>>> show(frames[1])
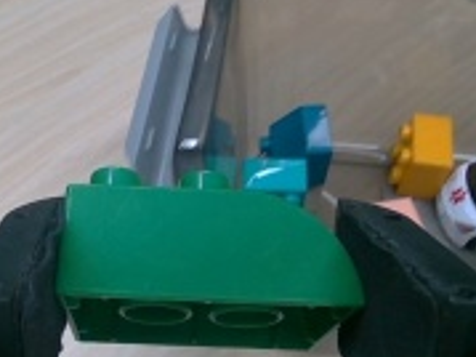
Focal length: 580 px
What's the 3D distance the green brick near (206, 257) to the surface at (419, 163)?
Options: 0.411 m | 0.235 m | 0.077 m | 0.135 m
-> 0.235 m
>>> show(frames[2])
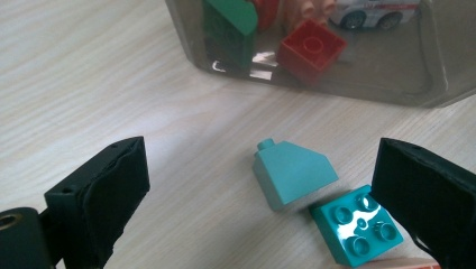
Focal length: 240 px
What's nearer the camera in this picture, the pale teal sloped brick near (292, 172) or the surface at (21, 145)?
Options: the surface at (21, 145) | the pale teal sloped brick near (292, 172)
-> the pale teal sloped brick near (292, 172)
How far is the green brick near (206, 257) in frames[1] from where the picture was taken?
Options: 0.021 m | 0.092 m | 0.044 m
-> 0.092 m
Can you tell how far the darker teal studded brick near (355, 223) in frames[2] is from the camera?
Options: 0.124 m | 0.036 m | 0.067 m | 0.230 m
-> 0.124 m
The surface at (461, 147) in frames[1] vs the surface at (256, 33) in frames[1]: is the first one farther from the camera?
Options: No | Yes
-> Yes
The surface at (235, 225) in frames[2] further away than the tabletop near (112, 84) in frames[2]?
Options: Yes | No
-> No
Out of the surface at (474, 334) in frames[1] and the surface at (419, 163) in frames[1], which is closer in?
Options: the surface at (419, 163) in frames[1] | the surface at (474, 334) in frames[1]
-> the surface at (474, 334) in frames[1]
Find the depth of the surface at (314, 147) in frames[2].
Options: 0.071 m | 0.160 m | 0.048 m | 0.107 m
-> 0.160 m
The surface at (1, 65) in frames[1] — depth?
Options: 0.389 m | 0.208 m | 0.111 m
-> 0.389 m
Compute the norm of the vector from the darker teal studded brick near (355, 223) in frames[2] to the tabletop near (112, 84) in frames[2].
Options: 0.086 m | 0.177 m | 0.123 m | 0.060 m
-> 0.177 m
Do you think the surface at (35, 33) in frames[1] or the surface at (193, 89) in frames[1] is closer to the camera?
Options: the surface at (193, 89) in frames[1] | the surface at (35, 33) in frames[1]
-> the surface at (193, 89) in frames[1]
